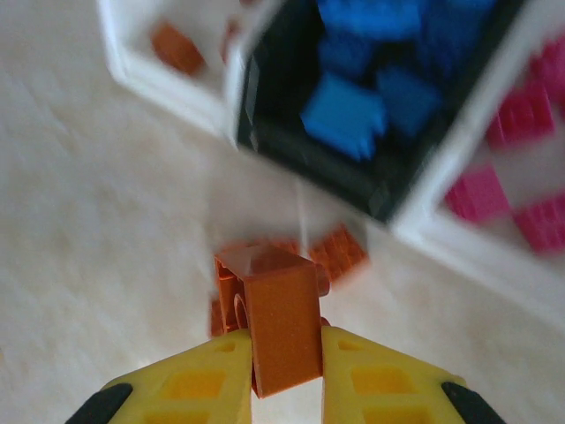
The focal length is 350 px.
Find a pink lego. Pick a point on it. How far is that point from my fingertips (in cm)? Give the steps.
Where the fingertips would meet: pixel (285, 347), depth ≈ 9.3 cm
Pink lego: pixel (478, 199), depth ≈ 20.6 cm
Ahead = object depth - fingertip depth = 20.6 - 9.3 = 11.3 cm
Right of the fingertips ≈ 11.6 cm
Down from the fingertips ≈ -4.5 cm
Distance = √(ahead² + right² + down²) = √(11.3² + 11.6² + (-4.5)²) = 16.8 cm
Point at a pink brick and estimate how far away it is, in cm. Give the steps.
Position in the image: (523, 121)
Opposite edges: (511, 92), (523, 144)
Apparent span = √((523 - 511)² + (144 - 92)²) = 53 px
Physical span ≈ 3.5 cm
Distance from the camera = focal length · physical span / apparent span = 350 · 3.5 / 53 = 23.1 cm
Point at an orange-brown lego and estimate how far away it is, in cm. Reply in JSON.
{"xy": [175, 49], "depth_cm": 26.1}
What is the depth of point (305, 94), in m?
0.255
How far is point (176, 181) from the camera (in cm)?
28.0
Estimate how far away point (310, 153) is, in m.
0.218
